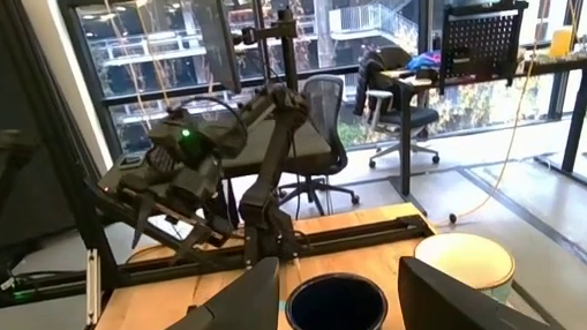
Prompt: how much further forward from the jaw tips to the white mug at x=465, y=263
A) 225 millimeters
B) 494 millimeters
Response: A

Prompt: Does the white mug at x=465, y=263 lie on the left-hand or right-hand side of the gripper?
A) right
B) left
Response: A

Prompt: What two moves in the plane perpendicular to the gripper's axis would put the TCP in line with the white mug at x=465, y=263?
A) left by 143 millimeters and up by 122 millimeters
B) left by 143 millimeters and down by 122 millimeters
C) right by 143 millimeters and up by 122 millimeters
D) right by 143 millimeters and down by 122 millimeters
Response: D

